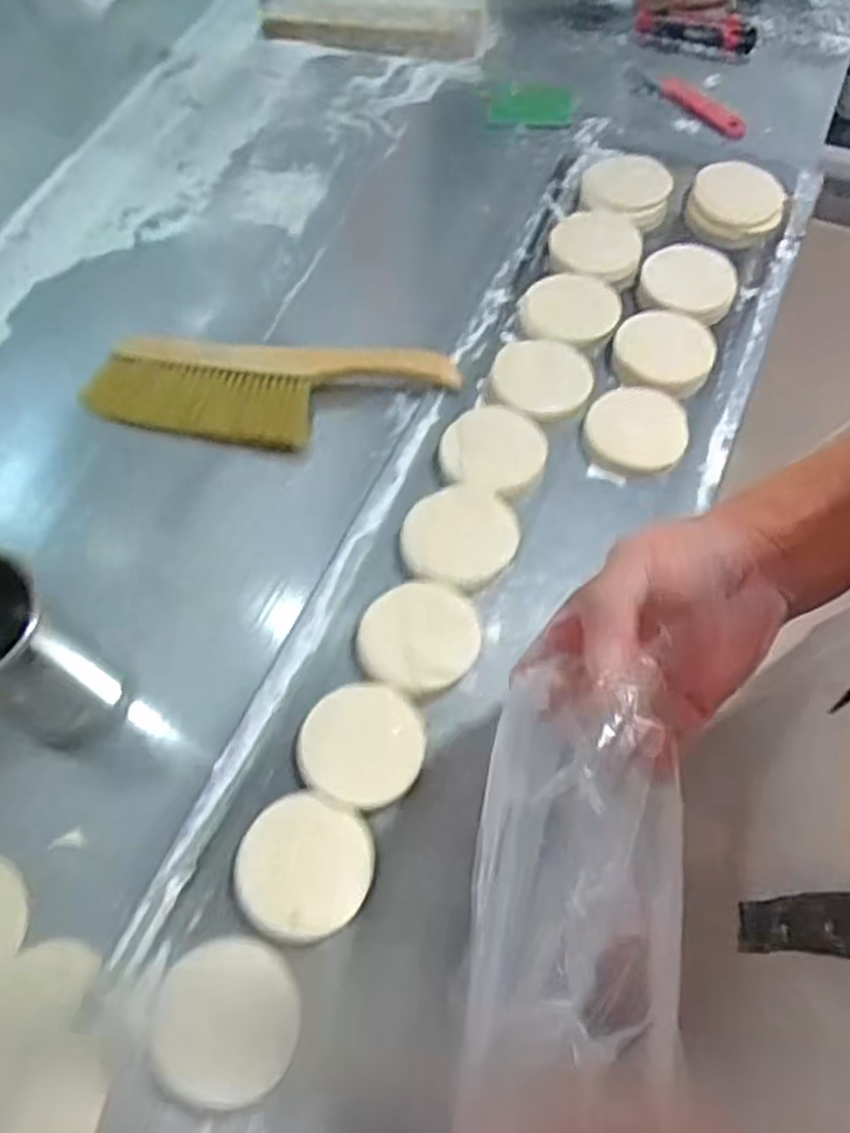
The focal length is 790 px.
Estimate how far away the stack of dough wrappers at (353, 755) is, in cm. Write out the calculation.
Opposite edges: (296, 747), (425, 747)
Real size parallel to the image plane ≈ 9.1 cm
Apparent size = 425 − 296 = 129 px
Depth = focal length × real size / apparent size = 790 × 9.1 / 129 = 55.7 cm
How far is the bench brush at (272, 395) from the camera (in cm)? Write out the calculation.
Opposite edges: (95, 374), (458, 388)
Real size parallel to the image plane ≈ 33.5 cm
Apparent size = √((458 − 95)² + (388 − 374)²) = 363 px
Depth = focal length × real size / apparent size = 790 × 33.5 / 363 = 72.9 cm
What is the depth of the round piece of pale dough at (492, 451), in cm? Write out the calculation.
Opposite edges: (437, 451), (548, 451)
Real size parallel to the image plane ≈ 9.3 cm
Apparent size = 548 − 437 = 111 px
Depth = focal length × real size / apparent size = 790 × 9.3 / 111 = 66.2 cm
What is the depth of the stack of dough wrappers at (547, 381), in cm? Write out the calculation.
Opposite edges: (487, 381), (594, 381)
Real size parallel to the image plane ≈ 9.4 cm
Apparent size = 594 − 487 = 107 px
Depth = focal length × real size / apparent size = 790 × 9.4 / 107 = 69.4 cm
